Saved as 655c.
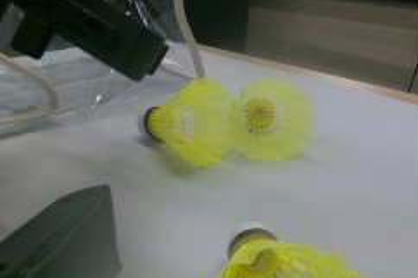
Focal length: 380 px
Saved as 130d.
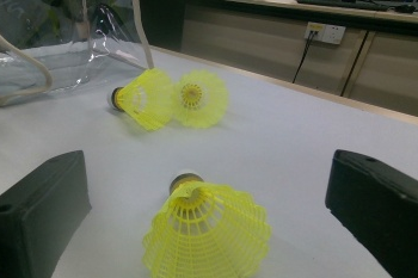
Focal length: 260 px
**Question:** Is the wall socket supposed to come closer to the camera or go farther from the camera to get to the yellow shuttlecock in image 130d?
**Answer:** Closer

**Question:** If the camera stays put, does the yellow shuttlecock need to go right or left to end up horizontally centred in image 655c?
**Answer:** Left

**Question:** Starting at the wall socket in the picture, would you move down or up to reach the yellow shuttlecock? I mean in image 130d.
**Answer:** Down

